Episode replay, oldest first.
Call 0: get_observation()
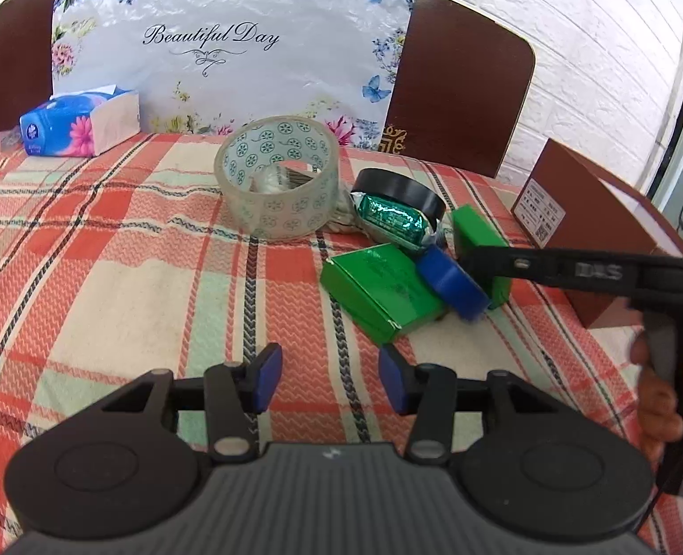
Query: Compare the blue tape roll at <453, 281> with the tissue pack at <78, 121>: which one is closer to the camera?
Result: the blue tape roll
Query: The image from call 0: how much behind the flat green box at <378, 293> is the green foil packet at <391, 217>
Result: 0.039 m
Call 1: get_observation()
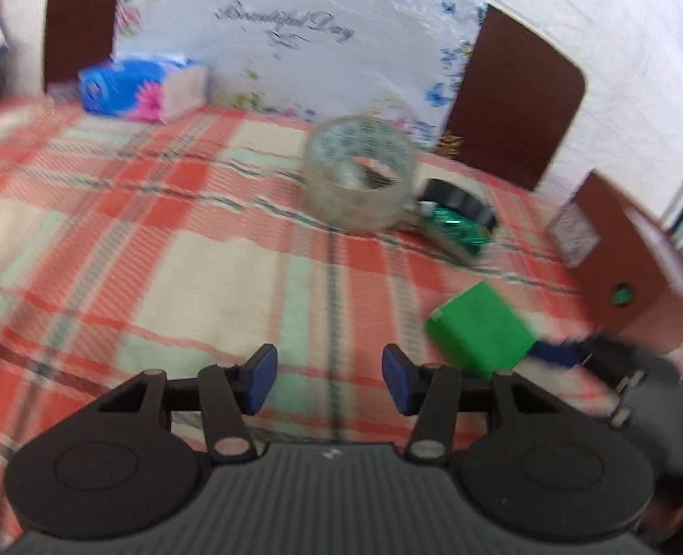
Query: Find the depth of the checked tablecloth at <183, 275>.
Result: 0.178 m
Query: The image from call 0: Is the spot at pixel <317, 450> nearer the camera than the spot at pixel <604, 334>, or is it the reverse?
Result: the spot at pixel <317, 450>
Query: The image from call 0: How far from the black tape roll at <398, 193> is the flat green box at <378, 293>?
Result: 0.083 m
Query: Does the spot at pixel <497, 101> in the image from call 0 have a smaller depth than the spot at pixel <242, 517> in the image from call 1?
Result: nope
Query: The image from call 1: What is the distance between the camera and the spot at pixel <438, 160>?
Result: 0.407 m
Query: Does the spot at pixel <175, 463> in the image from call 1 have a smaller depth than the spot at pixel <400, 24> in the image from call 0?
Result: yep
